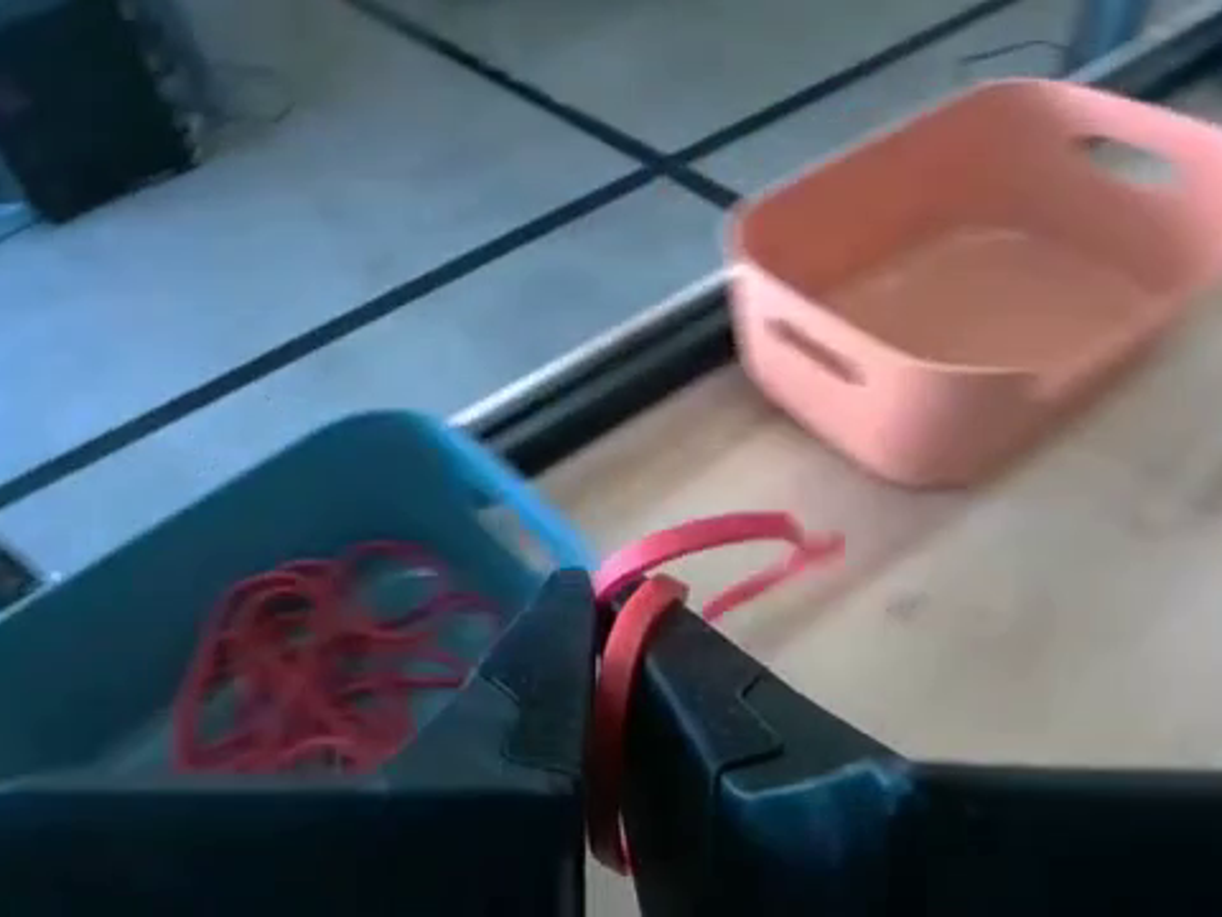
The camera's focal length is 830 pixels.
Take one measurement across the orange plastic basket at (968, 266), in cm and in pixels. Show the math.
Physical size ≈ 16.1 cm
Edge pixels: (784, 408), (1156, 106)
Apparent size = √((1156 − 784)² + (408 − 106)²) = 479 px
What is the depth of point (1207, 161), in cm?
26.0
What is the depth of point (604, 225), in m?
1.932
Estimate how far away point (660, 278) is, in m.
1.759
